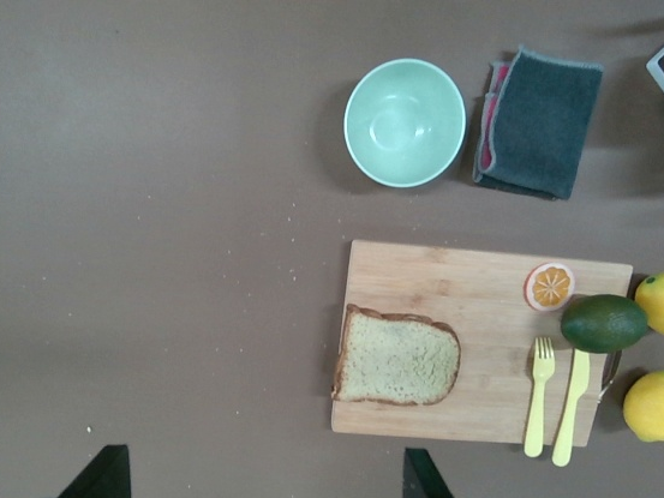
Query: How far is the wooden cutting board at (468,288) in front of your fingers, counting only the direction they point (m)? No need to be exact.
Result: 0.37 metres
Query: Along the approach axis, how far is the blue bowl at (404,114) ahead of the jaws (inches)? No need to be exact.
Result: 14 inches
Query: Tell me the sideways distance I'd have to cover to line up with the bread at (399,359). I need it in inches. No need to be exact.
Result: 5 inches right
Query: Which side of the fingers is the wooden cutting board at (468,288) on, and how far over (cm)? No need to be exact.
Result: 21 centimetres right
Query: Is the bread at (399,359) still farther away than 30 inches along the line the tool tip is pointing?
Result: Nope
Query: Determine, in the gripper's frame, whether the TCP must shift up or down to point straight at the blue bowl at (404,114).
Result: Up
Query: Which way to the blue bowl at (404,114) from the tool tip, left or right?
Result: Right
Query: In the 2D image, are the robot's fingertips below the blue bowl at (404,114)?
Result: Yep
